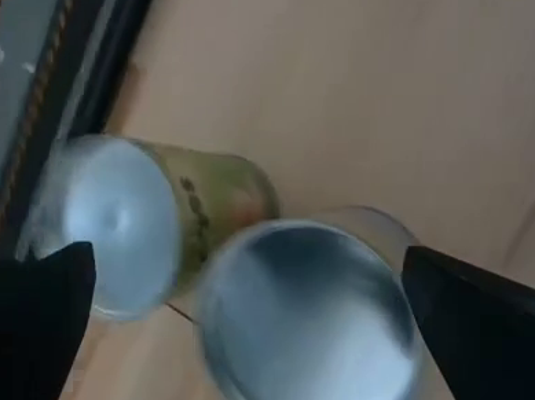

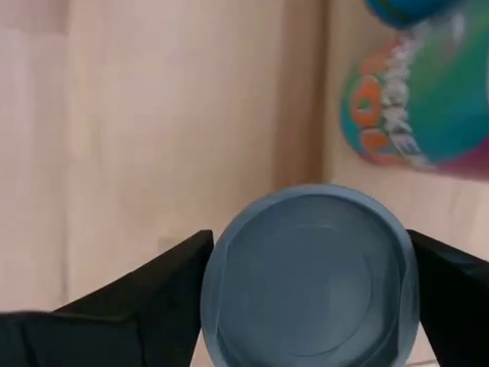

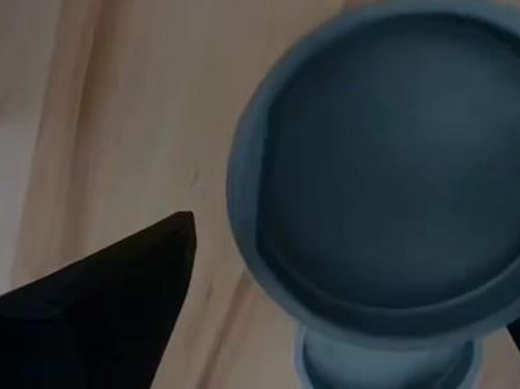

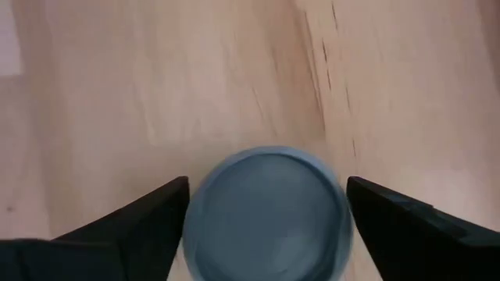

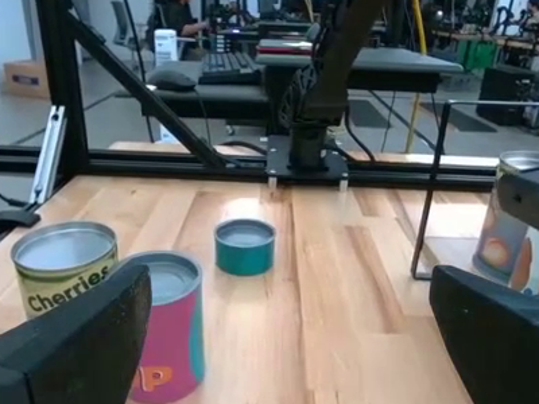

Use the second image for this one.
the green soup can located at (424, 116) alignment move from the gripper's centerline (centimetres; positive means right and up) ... (4, 4)
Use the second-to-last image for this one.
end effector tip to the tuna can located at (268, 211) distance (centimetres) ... 1
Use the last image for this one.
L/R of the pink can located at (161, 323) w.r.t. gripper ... left
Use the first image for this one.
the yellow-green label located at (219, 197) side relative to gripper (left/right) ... left
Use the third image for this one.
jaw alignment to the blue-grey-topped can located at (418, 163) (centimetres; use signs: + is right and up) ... (1, 3)
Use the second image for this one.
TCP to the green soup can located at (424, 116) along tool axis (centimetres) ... 2
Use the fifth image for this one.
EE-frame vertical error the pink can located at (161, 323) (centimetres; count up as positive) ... -11
